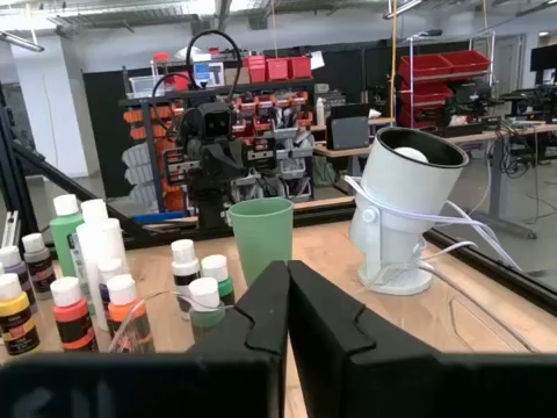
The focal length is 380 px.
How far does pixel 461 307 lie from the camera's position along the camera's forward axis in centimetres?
45.5

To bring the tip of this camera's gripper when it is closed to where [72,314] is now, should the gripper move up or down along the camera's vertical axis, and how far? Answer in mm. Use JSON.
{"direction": "down", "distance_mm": 86}

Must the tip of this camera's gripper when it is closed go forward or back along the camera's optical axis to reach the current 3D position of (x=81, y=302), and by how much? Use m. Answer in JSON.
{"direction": "forward", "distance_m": 0.263}

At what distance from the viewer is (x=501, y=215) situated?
9.604 feet

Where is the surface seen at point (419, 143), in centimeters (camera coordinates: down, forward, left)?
(-8.2, 48.6, -17.4)

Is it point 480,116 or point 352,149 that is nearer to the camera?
point 352,149

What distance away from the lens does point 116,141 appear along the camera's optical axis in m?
3.890

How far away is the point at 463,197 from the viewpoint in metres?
3.300

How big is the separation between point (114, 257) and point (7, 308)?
12.1 centimetres

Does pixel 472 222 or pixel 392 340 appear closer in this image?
pixel 392 340

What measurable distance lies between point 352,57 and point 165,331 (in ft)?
15.584

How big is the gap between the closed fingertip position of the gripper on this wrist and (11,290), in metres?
0.408

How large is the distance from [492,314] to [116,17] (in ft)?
16.017

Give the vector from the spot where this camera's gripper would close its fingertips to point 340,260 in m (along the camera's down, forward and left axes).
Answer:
(0.063, 0.500, -0.095)

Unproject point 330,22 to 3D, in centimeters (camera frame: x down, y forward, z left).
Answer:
(-229.7, 472.7, -62.4)

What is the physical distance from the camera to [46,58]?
4.322m

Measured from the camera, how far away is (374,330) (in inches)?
2.61

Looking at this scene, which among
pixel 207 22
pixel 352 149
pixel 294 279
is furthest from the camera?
pixel 207 22

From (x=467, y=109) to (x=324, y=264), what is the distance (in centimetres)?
263.6

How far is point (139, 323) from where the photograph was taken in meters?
0.368

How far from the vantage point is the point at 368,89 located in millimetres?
4522

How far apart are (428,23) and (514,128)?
3017 millimetres

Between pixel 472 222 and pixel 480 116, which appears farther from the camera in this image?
pixel 480 116

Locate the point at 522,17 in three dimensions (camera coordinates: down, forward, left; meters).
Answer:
(-2.287, 4.770, -2.909)

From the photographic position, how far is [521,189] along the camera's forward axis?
3526 mm

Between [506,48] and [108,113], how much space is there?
4.743m

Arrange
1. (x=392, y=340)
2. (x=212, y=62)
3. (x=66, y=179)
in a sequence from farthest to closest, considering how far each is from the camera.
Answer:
(x=212, y=62) > (x=66, y=179) > (x=392, y=340)
